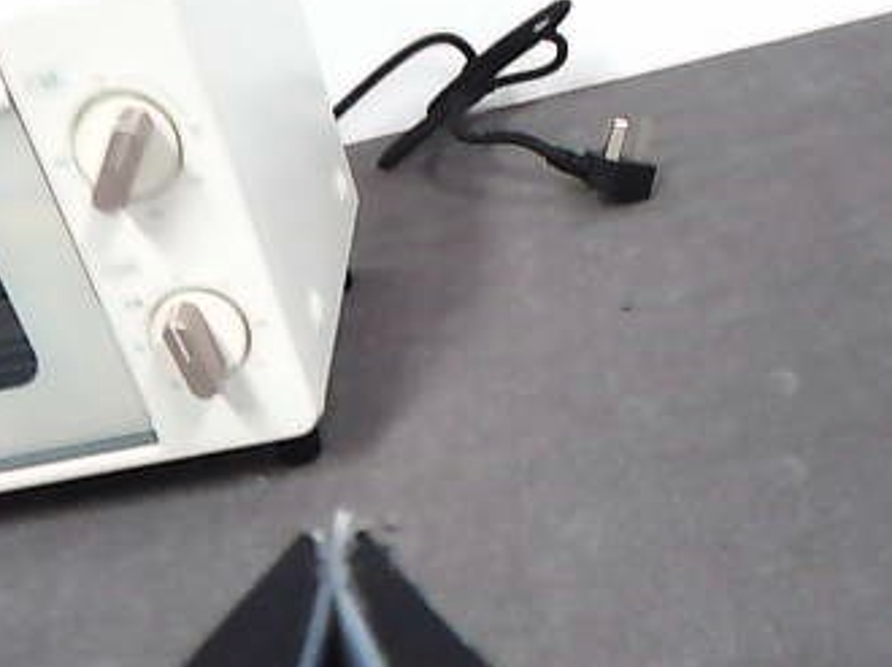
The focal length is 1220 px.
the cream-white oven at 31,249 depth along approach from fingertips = 293 mm
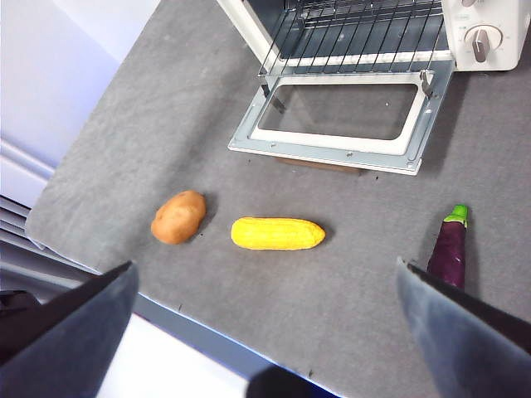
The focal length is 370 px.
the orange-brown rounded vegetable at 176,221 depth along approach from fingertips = 389 mm
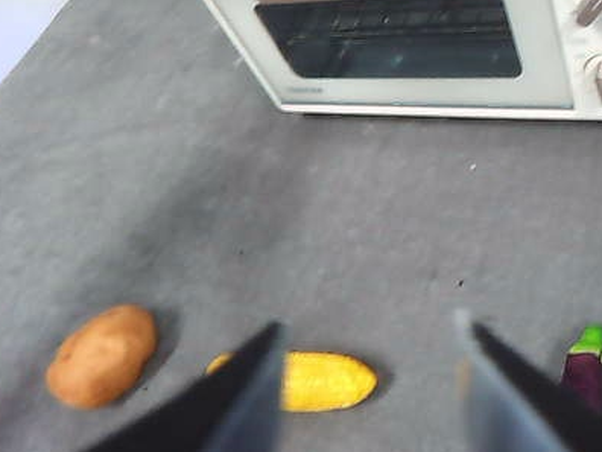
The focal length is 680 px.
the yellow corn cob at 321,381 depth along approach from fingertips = 284 mm
